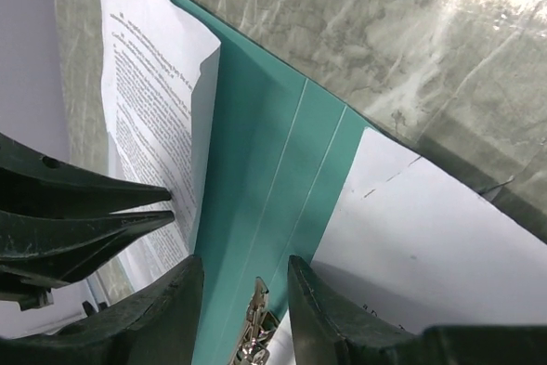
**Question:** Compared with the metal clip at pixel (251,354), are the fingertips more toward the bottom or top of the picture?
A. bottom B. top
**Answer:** B. top

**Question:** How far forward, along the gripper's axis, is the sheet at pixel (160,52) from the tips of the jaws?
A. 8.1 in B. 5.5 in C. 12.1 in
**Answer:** B. 5.5 in

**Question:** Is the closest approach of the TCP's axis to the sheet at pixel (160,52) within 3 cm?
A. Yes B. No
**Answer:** B. No

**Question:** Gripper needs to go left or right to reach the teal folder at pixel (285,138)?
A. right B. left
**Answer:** A. right

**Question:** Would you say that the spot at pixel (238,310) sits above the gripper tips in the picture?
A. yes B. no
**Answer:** B. no

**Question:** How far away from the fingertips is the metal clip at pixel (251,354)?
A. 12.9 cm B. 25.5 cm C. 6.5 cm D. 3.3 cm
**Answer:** C. 6.5 cm

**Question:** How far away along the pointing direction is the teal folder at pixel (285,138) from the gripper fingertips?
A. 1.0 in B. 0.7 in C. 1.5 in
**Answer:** C. 1.5 in

